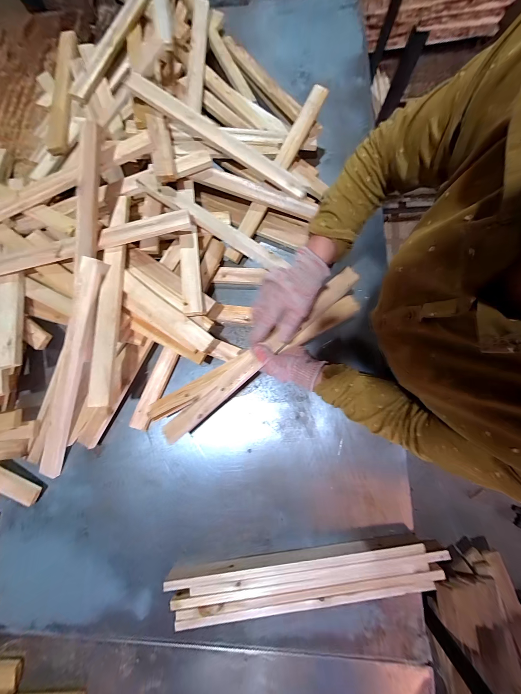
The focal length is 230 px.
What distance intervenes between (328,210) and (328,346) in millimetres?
322

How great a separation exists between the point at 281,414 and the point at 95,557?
0.484m

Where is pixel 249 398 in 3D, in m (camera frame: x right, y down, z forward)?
(-0.027, 0.125, 0.558)

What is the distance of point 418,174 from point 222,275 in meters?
0.434

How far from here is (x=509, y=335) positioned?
16.0 centimetres

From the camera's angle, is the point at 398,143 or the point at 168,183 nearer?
the point at 398,143

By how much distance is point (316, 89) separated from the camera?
23.37 inches

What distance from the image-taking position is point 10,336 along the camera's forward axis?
0.487 meters

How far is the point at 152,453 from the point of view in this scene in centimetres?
53.8

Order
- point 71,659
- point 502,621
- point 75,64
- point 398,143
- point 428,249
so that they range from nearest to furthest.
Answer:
point 428,249
point 398,143
point 71,659
point 75,64
point 502,621

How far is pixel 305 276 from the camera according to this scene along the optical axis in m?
0.356

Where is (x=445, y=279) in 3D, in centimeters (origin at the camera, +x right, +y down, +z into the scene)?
(17.7, -6.5, 22.2)

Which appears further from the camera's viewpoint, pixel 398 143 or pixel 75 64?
pixel 75 64

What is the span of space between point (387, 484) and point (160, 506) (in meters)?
0.499

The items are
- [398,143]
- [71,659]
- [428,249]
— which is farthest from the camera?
[71,659]

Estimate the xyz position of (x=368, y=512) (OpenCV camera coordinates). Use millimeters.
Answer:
(233, 357, 502)

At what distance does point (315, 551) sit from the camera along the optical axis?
1.555 ft

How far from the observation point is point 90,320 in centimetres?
49.5

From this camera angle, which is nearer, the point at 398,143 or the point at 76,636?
the point at 398,143

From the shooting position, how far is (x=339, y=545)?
479mm

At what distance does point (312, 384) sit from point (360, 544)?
0.360m

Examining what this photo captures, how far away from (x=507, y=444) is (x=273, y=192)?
63.0 centimetres

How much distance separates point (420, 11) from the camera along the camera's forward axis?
129.5cm
